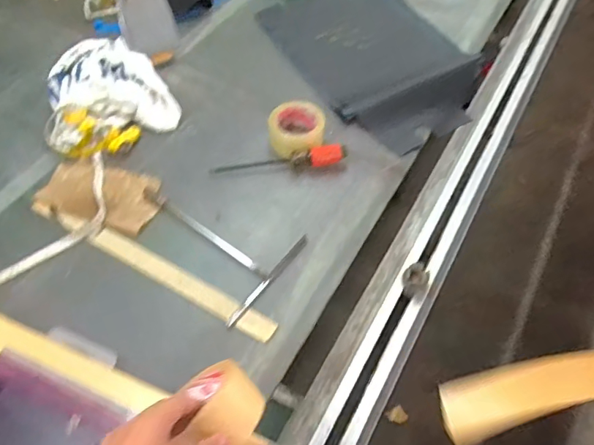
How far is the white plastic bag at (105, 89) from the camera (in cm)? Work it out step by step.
Edge pixels: (49, 103), (179, 104)
True span across the line of sight ~ 25.2 cm
Span in the image = sqrt((179 - 49)**2 + (104 - 103)**2) = 130 px
Focal length ~ 490 px
Distance from the camera = focal length * true span / span in the image = 490 * 25.2 / 130 = 95.0 cm
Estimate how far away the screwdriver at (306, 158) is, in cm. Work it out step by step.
Edge pixels: (212, 173), (343, 145)
True span across the line of sight ~ 24.2 cm
Span in the image = sqrt((343 - 212)**2 + (173 - 145)**2) = 134 px
Distance from the camera = focal length * true span / span in the image = 490 * 24.2 / 134 = 88.5 cm
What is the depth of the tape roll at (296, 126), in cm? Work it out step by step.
Edge pixels: (291, 100), (291, 158)
True span across the line of sight ~ 10.8 cm
Span in the image = 158 - 100 = 58 px
Distance from the camera = focal length * true span / span in the image = 490 * 10.8 / 58 = 91.2 cm
